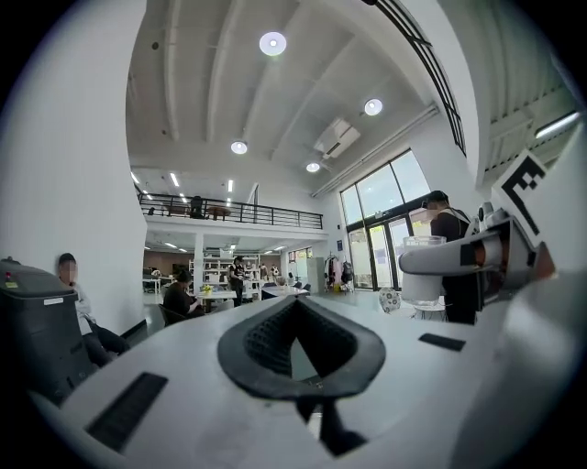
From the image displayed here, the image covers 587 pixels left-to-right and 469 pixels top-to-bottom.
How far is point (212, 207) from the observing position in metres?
4.20

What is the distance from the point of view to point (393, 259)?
3816 millimetres

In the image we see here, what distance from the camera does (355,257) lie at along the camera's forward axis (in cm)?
504.2

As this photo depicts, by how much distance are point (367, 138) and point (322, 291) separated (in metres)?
5.99

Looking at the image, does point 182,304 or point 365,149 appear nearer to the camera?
point 182,304

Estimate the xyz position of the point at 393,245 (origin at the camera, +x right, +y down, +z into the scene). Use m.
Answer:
(3.166, 0.436, 3.862)

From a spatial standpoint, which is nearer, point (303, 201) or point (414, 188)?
point (414, 188)

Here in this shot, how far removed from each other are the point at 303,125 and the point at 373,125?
249.4cm

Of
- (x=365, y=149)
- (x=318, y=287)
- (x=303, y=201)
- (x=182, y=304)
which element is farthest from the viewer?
(x=303, y=201)

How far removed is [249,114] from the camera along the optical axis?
10.882 ft

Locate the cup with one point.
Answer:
[422, 289]

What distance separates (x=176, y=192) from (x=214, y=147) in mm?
3249

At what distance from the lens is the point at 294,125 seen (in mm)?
3957

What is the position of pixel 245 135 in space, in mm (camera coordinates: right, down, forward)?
(-1671, -3307, 3983)

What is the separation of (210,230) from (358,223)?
5.16m

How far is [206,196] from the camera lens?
621.9 centimetres

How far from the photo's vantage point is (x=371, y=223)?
4546 millimetres

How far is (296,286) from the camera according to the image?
2984 millimetres
